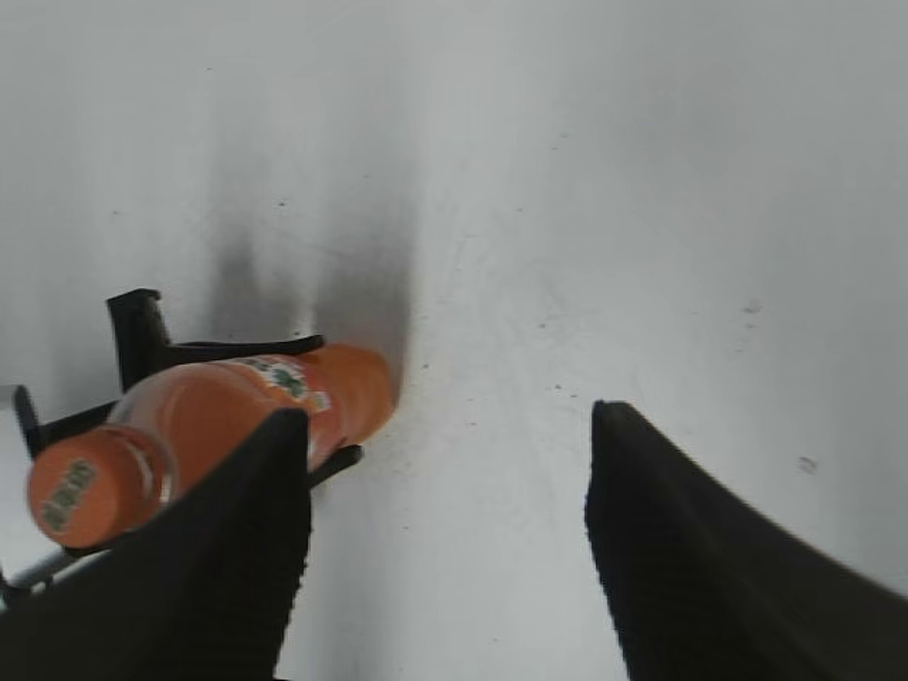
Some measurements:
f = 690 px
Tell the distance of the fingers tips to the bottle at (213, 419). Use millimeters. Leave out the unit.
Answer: 138
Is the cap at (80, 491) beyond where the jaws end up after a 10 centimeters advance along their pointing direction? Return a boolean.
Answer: False
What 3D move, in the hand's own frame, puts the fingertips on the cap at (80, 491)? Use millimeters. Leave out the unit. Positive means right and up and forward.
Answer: (-98, -48, 55)
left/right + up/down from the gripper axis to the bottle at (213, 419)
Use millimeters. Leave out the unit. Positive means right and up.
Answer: (-77, -55)
